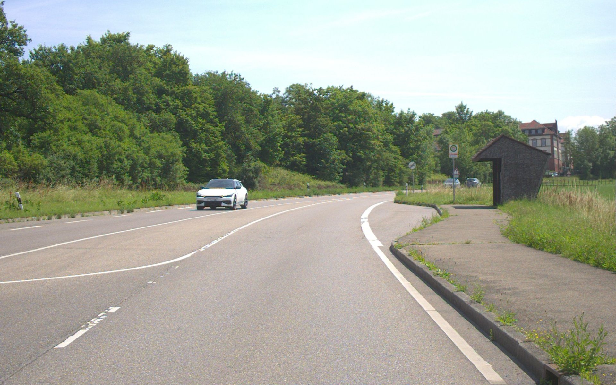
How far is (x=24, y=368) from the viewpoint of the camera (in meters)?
8.80

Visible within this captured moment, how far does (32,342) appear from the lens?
10.3m

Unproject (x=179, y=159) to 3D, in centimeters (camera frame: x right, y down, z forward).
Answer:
(-898, -202, 7793)

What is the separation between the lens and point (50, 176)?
60.8 metres

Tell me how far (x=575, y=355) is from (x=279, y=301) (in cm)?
621

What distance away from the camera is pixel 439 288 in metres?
14.9

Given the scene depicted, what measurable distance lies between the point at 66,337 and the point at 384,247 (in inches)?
555

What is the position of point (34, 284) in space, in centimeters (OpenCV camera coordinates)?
(-384, 135, 1557)

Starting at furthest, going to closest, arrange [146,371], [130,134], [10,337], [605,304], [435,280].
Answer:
[130,134] → [435,280] → [605,304] → [10,337] → [146,371]

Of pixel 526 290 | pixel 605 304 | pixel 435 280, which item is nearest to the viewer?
pixel 605 304

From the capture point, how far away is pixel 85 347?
9.79 m

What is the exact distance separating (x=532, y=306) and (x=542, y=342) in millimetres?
2641

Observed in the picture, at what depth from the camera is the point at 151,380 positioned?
8226mm

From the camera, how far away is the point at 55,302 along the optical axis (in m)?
13.3

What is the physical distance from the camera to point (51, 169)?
60.8 metres

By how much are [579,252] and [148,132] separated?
60.3m

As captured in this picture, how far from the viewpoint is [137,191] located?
61.9m

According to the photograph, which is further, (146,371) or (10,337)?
(10,337)

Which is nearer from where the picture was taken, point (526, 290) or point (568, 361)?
point (568, 361)

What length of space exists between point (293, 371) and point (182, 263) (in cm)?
1113

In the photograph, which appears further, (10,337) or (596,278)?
(596,278)

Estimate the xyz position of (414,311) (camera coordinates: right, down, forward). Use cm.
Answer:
(124, 139, 1252)

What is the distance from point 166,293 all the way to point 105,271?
11.8ft
